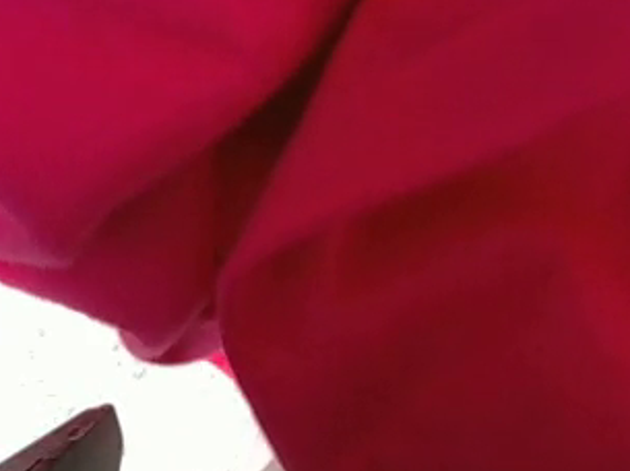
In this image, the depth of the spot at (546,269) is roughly 3 in.
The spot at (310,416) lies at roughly 3 in from the camera.
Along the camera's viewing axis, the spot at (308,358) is 3 in out.
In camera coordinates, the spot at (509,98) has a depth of 3 in.
